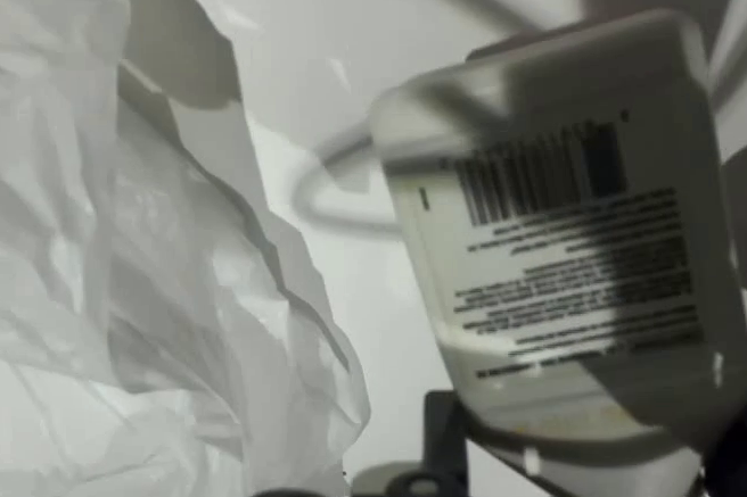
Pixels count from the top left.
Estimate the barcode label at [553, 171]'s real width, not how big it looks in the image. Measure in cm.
1.3 cm
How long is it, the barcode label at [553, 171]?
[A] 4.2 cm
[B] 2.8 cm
[B] 2.8 cm
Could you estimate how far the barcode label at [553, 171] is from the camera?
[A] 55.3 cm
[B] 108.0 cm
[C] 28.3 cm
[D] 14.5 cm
[D] 14.5 cm
